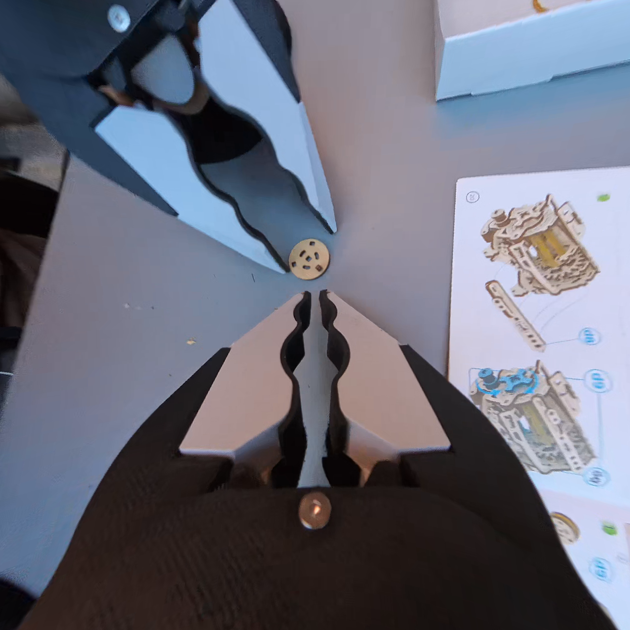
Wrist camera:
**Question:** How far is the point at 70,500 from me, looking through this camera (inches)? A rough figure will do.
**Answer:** about 8 in

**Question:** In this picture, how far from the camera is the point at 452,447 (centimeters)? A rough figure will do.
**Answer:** about 6 cm

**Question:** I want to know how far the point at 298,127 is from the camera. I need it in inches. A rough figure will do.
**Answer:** about 5 in

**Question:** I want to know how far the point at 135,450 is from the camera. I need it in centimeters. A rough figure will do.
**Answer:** about 6 cm

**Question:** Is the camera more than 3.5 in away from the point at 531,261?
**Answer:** yes

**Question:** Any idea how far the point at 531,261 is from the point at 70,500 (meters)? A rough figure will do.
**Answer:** about 0.33 m

